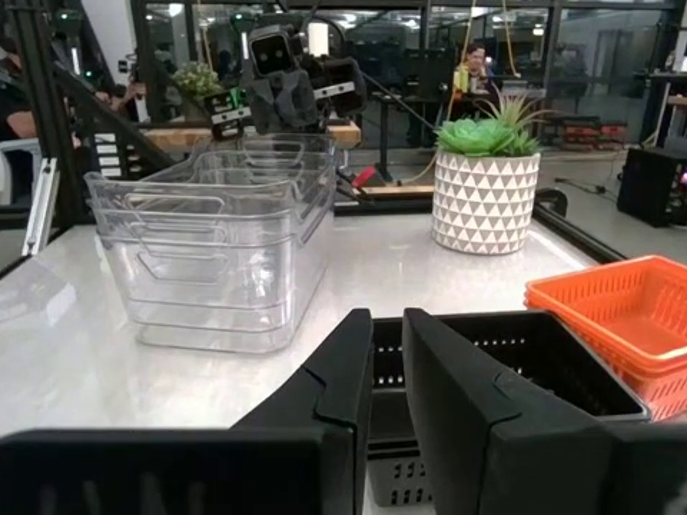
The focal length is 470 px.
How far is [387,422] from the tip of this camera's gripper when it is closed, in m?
0.23

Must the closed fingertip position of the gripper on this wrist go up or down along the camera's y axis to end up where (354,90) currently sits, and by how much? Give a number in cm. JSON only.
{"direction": "up", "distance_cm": 20.7}

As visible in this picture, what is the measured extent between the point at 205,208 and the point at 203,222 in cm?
1.5

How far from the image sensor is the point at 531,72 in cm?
456.1

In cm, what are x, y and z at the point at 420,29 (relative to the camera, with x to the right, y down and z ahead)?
(69.7, -207.6, 423.4)

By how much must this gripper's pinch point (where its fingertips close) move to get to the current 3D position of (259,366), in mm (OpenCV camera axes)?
(-82, 72, 280)

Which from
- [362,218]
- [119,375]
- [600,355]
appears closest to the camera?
[600,355]

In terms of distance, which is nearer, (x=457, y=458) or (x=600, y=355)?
(x=457, y=458)

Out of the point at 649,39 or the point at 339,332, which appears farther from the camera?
the point at 649,39

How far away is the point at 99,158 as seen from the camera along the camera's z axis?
0.75 meters

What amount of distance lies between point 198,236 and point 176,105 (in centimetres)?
207.2

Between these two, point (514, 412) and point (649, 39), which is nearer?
point (514, 412)

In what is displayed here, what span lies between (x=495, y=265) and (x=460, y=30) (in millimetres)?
4369

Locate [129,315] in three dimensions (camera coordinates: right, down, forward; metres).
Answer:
(-0.188, 0.051, 0.414)

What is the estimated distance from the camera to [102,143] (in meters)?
0.74

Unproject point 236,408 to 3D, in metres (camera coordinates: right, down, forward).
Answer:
(-0.078, 0.110, 0.342)

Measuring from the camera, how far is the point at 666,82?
11.876 ft

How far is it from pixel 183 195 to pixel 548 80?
200.13 inches

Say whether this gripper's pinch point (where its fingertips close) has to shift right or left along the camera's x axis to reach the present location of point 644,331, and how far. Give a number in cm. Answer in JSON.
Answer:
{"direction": "right", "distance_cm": 24.8}

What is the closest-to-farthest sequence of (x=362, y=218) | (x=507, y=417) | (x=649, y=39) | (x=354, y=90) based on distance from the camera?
(x=507, y=417)
(x=354, y=90)
(x=362, y=218)
(x=649, y=39)

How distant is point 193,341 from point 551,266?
423 mm

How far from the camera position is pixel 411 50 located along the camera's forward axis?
427.2 cm

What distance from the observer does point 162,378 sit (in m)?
0.38

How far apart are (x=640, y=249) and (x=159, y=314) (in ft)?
10.10

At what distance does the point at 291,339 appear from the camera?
41.9 cm

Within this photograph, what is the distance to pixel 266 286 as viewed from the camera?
377 millimetres

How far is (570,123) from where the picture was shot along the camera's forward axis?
4764mm
